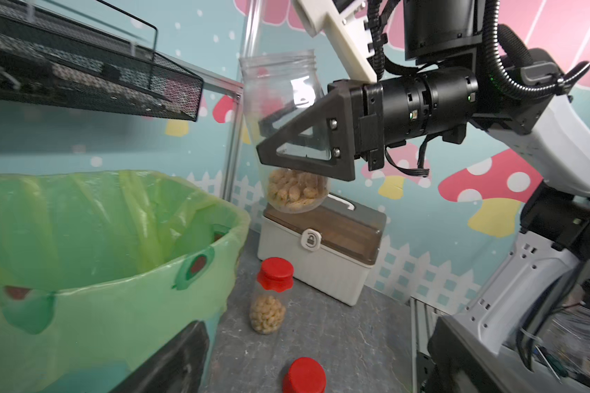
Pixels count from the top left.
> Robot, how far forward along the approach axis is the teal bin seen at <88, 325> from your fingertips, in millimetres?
40 millimetres
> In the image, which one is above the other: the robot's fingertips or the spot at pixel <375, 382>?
the robot's fingertips
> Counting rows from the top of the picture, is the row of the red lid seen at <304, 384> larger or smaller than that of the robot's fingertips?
larger
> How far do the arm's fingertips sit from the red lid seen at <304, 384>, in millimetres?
351 millimetres
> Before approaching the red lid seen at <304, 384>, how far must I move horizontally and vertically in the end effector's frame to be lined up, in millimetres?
left 21 millimetres, then down 319 millimetres
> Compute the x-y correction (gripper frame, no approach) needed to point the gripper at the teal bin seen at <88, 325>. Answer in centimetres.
left 15.1 centimetres, then down 4.9 centimetres
